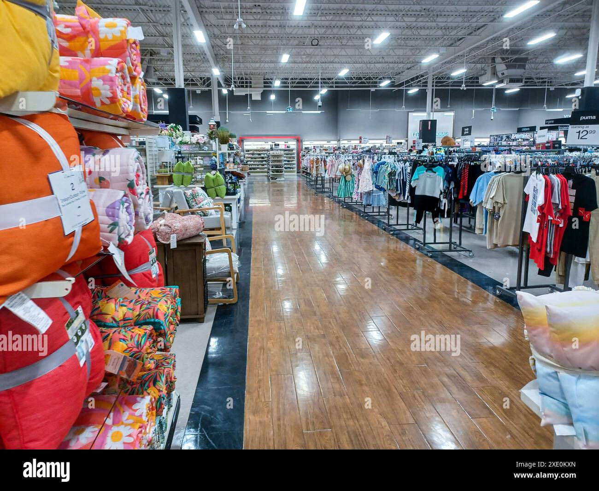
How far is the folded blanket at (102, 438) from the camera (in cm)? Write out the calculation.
Edge pixels: (65, 438), (143, 438)
True size: about 24.5 cm
Size in pixels = 143 - 65 = 78 px
Focal length: about 420 px
Distance = focal length * true size / size in pixels = 420 * 24.5 / 78 = 131.9 cm
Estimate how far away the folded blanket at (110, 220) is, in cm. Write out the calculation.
Edge pixels: (105, 188), (120, 245)
True size: about 18.8 cm
Size in pixels = sqrt((120 - 105)^2 + (245 - 188)^2) = 59 px
Distance = focal length * true size / size in pixels = 420 * 18.8 / 59 = 133.8 cm
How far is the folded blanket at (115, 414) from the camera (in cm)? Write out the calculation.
Edge pixels: (82, 409), (156, 416)
True size: about 25.1 cm
Size in pixels = sqrt((156 - 82)^2 + (416 - 409)^2) = 74 px
Distance = focal length * true size / size in pixels = 420 * 25.1 / 74 = 142.5 cm
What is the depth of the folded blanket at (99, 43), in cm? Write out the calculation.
Edge pixels: (55, 23), (140, 48)
True size: about 31.6 cm
Size in pixels = sqrt((140 - 55)^2 + (48 - 23)^2) = 89 px
Distance = focal length * true size / size in pixels = 420 * 31.6 / 89 = 149.1 cm
